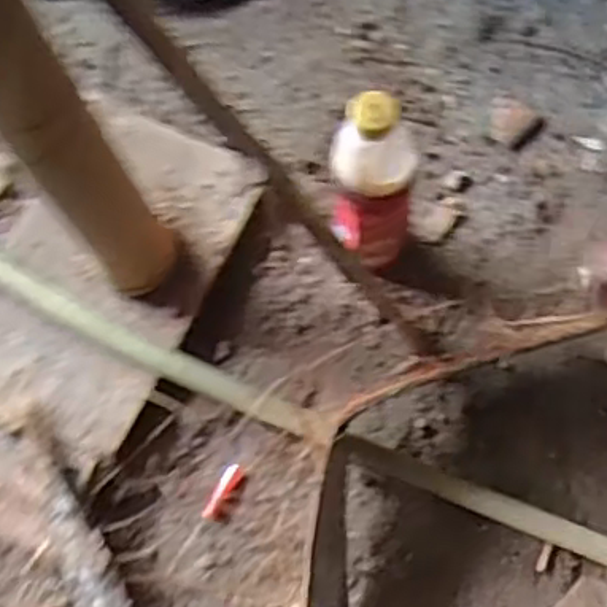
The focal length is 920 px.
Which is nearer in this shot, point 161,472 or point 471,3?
point 161,472

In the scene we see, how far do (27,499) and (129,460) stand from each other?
0.248 ft

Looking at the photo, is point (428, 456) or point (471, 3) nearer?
point (428, 456)

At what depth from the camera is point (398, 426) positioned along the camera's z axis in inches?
27.54

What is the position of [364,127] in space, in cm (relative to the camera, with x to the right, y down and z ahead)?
(3.8, -10.8, 56.5)

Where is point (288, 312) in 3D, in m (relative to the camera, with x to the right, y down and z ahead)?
(-0.012, 0.007, 0.728)

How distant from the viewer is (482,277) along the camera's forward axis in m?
0.729

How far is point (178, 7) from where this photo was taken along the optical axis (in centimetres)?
77.2

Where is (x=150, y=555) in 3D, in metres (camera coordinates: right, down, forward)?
(-0.109, 0.180, 0.658)

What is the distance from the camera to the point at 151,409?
68.5cm

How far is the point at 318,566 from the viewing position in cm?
64.4

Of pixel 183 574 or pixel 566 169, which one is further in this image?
pixel 566 169

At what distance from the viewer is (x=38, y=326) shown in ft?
2.272

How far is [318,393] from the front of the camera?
71.1 cm

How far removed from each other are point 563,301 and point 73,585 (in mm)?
426

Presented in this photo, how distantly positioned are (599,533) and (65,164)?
45.2cm

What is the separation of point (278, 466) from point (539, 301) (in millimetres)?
243

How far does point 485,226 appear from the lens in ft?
2.432

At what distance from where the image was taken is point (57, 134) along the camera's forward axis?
1.718 feet

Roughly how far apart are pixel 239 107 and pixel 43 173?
0.817ft

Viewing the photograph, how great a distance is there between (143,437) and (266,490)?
0.099 m
